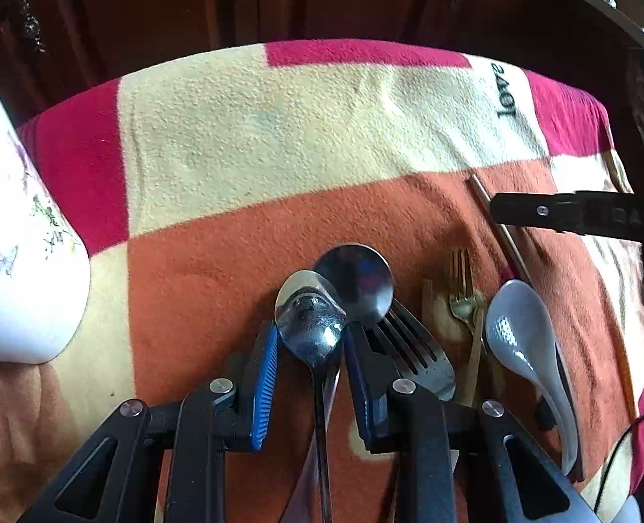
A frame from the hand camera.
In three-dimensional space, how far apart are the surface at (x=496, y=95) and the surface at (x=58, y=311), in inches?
13.4 in.

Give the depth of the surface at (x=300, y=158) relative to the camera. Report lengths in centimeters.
16.7 cm.

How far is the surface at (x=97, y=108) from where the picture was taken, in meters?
0.127 m.

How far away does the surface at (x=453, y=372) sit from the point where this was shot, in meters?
0.123 m.

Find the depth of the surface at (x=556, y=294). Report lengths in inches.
6.4 in.

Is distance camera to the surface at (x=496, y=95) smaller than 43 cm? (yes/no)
Yes.

